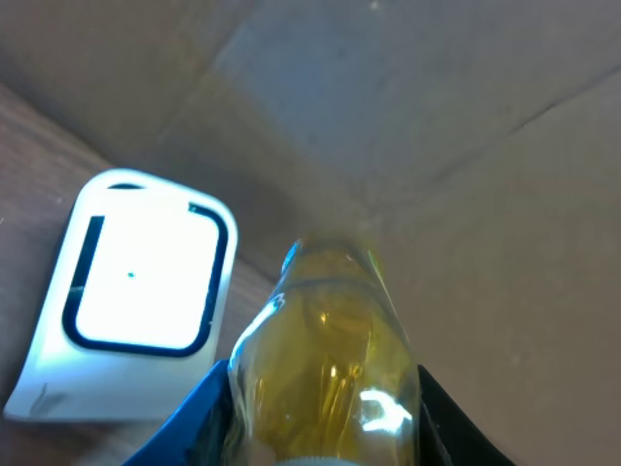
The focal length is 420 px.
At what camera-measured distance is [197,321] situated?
0.231 meters

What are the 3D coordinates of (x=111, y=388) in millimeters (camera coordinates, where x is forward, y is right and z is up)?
(212, -97, -77)

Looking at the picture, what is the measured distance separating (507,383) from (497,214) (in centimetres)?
20.2

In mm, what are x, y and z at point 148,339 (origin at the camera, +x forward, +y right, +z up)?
(215, -81, -53)

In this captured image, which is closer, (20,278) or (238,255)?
(20,278)

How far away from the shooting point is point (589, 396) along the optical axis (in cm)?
35.4

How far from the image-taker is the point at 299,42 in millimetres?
221

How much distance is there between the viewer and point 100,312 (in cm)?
20.4

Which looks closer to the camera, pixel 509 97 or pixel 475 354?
pixel 509 97

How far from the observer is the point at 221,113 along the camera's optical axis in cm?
26.9

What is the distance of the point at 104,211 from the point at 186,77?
0.101 m

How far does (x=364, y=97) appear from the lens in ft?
0.761

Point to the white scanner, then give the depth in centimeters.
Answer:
(136, 304), 21.4 centimeters

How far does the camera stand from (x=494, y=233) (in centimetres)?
26.8

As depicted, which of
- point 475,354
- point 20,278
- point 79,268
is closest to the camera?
point 79,268

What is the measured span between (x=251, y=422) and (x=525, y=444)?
47.1 cm

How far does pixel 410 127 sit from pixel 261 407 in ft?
0.626

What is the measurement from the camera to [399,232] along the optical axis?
0.957 feet
